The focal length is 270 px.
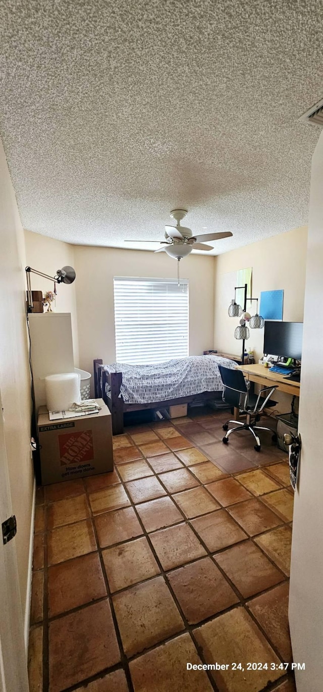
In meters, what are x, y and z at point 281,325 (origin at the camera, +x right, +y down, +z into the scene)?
(1.48, -0.25, 3.29)

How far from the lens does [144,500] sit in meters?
2.09

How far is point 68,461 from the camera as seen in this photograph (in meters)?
2.34

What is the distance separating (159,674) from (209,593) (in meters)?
0.41

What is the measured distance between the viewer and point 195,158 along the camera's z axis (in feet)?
5.57

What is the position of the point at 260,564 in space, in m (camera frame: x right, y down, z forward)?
(0.57, 1.26, 1.55)

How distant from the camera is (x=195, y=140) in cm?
150

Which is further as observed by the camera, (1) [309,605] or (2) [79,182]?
(2) [79,182]

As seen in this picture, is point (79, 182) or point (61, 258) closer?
point (79, 182)

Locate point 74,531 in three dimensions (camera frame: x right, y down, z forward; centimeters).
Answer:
(-59, 125, 181)

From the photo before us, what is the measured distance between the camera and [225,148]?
5.18 feet

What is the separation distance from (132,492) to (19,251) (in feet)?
7.32

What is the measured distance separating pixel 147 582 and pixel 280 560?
31.1 inches

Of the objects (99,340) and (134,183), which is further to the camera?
(99,340)

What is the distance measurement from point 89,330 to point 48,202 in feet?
6.85

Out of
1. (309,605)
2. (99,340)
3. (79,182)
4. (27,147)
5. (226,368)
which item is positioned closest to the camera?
(309,605)

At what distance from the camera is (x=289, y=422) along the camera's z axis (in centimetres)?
283

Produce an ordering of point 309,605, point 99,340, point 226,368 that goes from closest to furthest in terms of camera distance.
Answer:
point 309,605, point 226,368, point 99,340

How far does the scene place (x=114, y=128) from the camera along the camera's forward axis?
4.60ft

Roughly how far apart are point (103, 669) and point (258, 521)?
1201mm

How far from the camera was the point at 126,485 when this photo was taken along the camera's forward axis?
228 cm

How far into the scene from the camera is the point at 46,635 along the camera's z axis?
1214 millimetres

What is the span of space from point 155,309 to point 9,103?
3.43m
